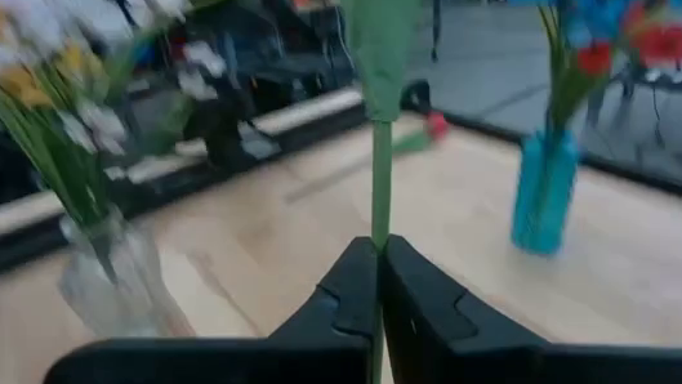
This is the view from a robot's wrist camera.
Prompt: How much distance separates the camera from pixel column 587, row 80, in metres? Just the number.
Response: 0.334

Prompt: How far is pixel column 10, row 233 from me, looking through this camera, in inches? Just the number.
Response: 21.1

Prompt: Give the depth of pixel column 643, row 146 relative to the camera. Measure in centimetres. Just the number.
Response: 272.2

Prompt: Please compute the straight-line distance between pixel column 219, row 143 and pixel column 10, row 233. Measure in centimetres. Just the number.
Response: 29.0

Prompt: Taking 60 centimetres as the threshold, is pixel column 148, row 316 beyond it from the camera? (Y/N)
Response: N

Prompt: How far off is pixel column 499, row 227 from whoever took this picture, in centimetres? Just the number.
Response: 49.5

